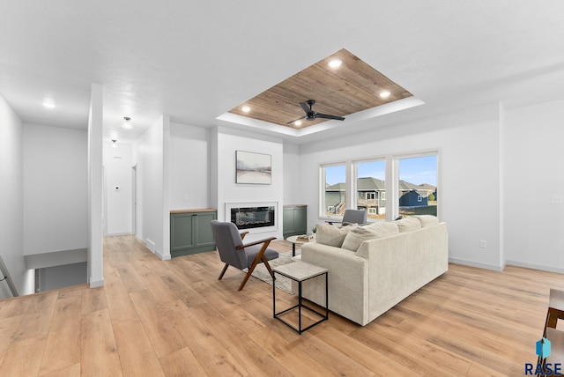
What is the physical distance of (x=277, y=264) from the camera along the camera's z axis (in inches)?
167

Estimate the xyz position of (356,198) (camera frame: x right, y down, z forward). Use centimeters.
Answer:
(185, 25, 615)

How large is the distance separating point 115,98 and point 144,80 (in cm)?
94

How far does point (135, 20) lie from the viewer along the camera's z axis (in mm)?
2107

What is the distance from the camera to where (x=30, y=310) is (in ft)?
8.72

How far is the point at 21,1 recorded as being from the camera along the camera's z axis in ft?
6.19

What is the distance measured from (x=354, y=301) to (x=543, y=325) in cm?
180

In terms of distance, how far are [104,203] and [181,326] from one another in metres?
6.04

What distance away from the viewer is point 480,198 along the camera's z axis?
162 inches

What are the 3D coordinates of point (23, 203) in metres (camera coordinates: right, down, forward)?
(-5.51, 0.33, 5.26)

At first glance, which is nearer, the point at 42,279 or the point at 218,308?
the point at 218,308

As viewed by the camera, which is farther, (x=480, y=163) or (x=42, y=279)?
(x=42, y=279)

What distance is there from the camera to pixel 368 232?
97.9 inches

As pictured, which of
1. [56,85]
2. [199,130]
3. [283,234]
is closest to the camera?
[56,85]

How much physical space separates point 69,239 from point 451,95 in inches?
325

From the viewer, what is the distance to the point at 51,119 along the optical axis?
502 cm

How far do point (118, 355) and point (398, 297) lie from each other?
8.76 feet

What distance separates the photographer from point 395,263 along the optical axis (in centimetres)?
263

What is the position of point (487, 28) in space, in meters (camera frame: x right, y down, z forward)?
(1.83, -1.42, 2.20)

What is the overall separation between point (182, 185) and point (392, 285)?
174 inches

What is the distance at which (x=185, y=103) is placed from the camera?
4082 mm

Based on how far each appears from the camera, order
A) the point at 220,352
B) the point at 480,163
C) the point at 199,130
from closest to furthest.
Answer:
the point at 220,352 < the point at 480,163 < the point at 199,130

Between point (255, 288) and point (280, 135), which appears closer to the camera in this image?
point (255, 288)
